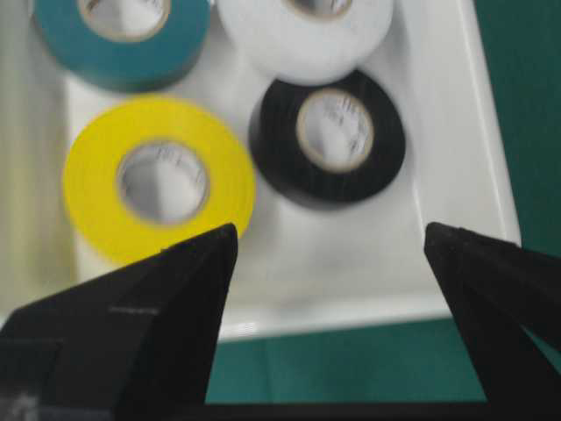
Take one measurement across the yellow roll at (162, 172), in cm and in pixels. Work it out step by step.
Real size ≈ 7.4 cm
Opposite edges: (64, 196), (245, 153)
Size in the image = √((245 - 64)² + (196 - 153)²) = 186 px
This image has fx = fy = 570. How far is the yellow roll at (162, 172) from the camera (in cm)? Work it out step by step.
Depth = focal length × real size / size in the image = 570 × 7.4 / 186 = 22.7 cm
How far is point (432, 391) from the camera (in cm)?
26.3
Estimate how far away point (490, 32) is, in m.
0.321
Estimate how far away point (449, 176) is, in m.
0.272
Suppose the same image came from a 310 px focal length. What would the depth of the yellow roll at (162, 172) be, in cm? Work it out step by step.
Depth = focal length × real size / size in the image = 310 × 7.4 / 186 = 12.3 cm
